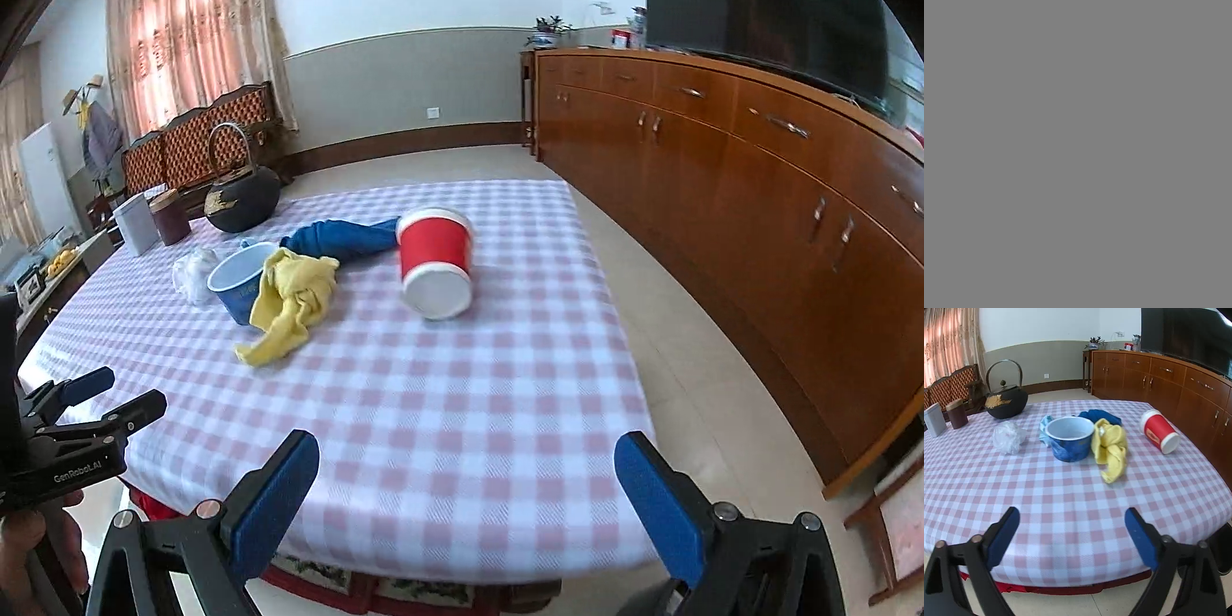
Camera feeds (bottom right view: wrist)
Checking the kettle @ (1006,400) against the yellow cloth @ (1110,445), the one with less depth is the yellow cloth.
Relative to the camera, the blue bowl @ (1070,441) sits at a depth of 213 mm.
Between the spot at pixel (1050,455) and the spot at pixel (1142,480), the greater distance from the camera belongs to the spot at pixel (1050,455).
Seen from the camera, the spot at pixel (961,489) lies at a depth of 192 mm.
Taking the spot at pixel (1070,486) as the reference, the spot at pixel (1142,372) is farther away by 889 mm.
